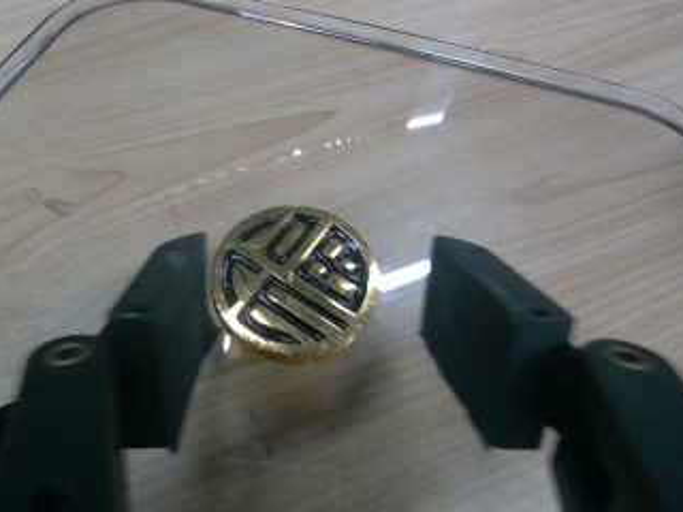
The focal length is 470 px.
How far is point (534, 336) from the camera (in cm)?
7.0
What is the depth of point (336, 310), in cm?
8.8
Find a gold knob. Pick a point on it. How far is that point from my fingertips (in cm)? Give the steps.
Where the fingertips would meet: at (314, 287), depth ≈ 11.4 cm
Gold knob: at (297, 282), depth ≈ 9.0 cm
Forward = object depth - fingertip depth = 9.0 - 11.4 = -2.4 cm
Right of the fingertips ≈ -0.5 cm
Down from the fingertips ≈ -0.2 cm
Total distance = √(forward² + right² + down²) = √((-2.4)² + (-0.5)² + (-0.2)²) = 2.5 cm
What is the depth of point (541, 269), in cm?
13.1
